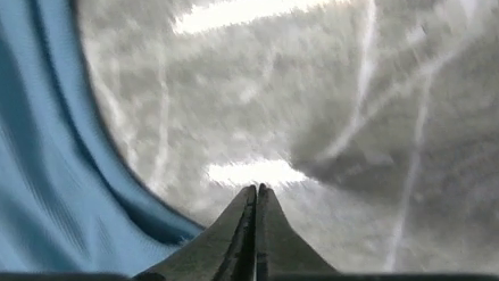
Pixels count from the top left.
To line up with the blue cloth @ (17,183), the gripper must shift left.
In the pointing direction, the distance still to close between the jaws and the blue cloth @ (17,183) is 4.5 cm.
